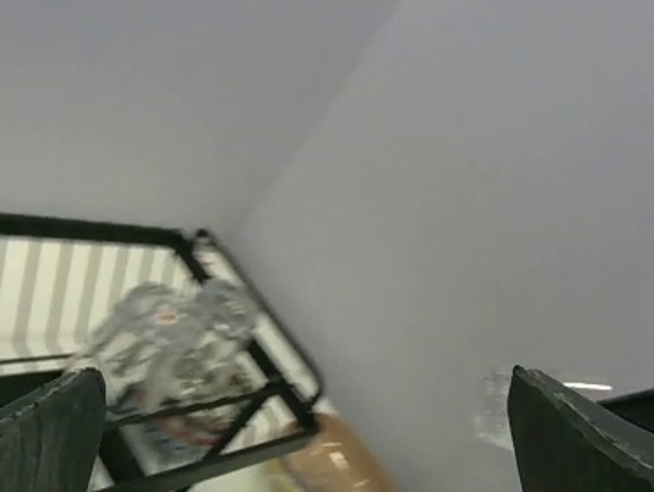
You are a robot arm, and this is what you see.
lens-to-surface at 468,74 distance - 88.5 centimetres.
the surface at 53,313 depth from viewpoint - 76.0 centimetres.
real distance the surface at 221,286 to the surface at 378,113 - 54.7 centimetres.
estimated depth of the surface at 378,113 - 96.2 centimetres.
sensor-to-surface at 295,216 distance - 104.0 centimetres.
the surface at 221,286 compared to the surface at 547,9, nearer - The surface at 221,286.
